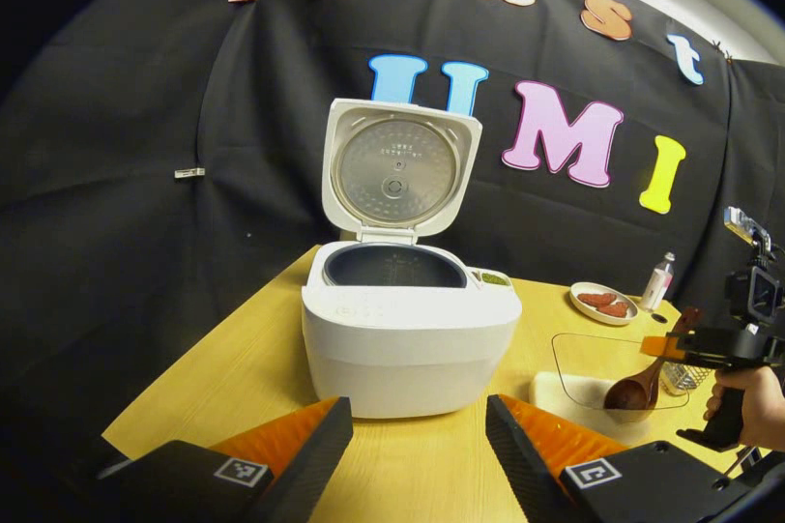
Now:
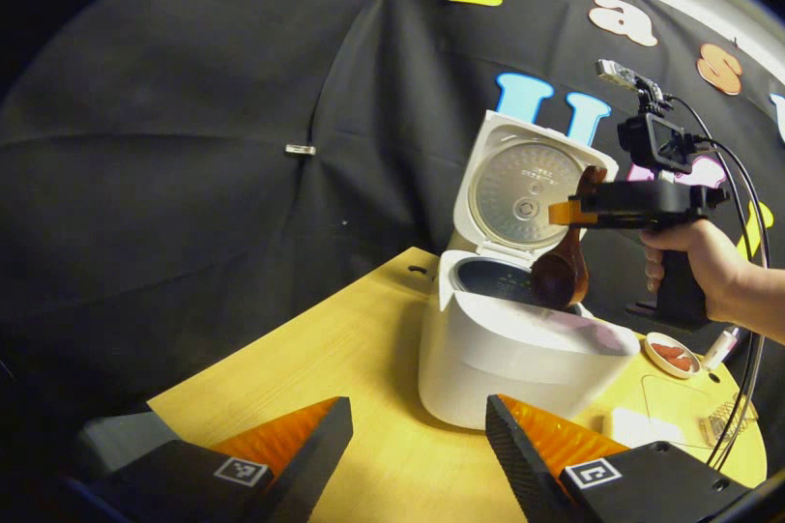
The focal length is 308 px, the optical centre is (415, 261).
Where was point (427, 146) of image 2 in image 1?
[309, 143]
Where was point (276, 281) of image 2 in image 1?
[199, 306]
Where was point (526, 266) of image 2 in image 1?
[410, 243]
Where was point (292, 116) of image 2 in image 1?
[176, 142]
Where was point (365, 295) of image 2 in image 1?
[267, 303]
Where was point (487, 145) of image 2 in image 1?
[339, 133]
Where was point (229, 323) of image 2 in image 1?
[169, 356]
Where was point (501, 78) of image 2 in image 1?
[373, 62]
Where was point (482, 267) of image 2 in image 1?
[363, 253]
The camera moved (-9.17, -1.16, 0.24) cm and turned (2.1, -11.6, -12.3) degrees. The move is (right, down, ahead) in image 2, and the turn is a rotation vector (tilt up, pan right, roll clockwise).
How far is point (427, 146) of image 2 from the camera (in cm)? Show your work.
In image 1: (309, 143)
Lens distortion: too large to triangulate
Depth by eye ≈ 83.8 cm
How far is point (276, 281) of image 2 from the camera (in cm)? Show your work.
In image 1: (199, 306)
Lens distortion: too large to triangulate
Depth by eye ≈ 95.7 cm
